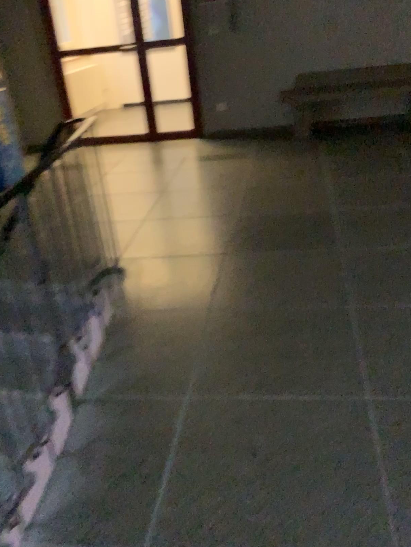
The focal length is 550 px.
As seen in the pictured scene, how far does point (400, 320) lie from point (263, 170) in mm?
2724

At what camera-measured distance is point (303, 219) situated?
3.73m

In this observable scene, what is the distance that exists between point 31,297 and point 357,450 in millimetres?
2197

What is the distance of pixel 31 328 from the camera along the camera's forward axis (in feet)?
10.4

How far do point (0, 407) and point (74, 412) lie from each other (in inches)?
38.4

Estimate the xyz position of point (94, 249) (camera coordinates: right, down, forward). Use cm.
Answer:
(-64, -14, 315)

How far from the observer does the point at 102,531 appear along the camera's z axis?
5.37 feet

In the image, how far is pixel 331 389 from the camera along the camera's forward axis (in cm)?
210

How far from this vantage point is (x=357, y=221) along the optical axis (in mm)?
3579

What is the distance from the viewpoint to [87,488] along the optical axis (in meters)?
1.80

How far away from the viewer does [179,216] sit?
4053mm

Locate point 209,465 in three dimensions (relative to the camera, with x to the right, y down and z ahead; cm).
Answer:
(1, 64, 182)

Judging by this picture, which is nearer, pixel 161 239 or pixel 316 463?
pixel 316 463

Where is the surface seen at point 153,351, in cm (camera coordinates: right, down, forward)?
(-24, 35, 248)

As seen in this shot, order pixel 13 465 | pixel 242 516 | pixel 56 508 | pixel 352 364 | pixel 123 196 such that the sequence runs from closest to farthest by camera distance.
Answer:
pixel 242 516, pixel 56 508, pixel 352 364, pixel 13 465, pixel 123 196

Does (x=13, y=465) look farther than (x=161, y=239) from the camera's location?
No

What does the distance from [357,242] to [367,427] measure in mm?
1613

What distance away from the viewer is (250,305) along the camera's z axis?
2755 millimetres

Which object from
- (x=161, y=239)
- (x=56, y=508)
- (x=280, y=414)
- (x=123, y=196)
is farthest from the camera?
(x=123, y=196)

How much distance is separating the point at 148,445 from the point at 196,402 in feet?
0.88

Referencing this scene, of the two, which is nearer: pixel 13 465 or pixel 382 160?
pixel 13 465

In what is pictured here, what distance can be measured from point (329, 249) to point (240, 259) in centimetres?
53

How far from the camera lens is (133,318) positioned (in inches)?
110
